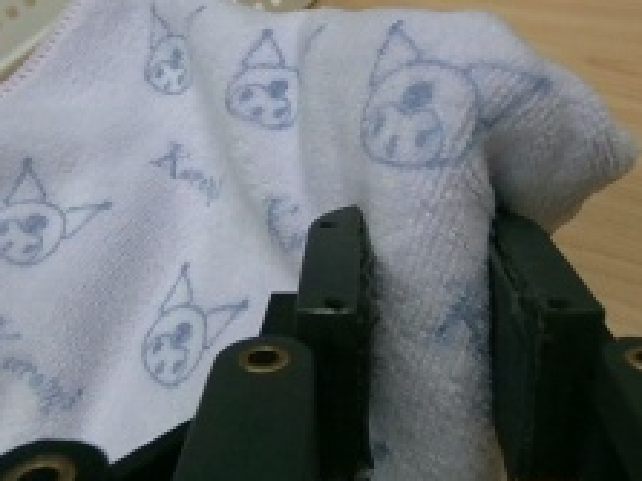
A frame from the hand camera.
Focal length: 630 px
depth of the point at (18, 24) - 432 mm
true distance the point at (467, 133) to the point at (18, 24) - 431 mm
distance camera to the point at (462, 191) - 88 mm
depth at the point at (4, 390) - 115 mm
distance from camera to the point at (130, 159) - 155 mm
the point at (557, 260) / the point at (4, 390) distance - 96 mm
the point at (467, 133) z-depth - 88 mm
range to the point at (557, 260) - 82 mm
